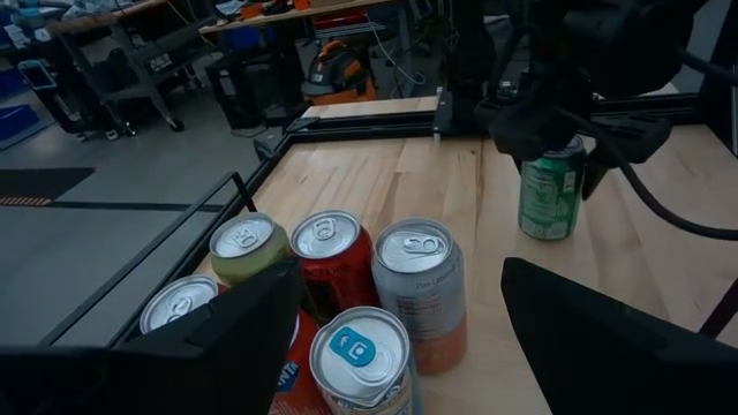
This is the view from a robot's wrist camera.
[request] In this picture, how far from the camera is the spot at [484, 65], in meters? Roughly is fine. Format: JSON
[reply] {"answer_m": 0.60}
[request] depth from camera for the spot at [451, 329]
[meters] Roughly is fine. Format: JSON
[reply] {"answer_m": 0.28}
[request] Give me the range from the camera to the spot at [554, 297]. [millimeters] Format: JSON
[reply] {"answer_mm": 82}
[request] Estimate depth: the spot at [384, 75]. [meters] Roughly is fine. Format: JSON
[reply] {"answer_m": 3.16}
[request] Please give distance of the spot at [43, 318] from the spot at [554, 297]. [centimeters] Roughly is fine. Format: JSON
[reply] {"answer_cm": 235}
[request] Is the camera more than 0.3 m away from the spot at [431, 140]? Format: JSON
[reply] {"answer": true}
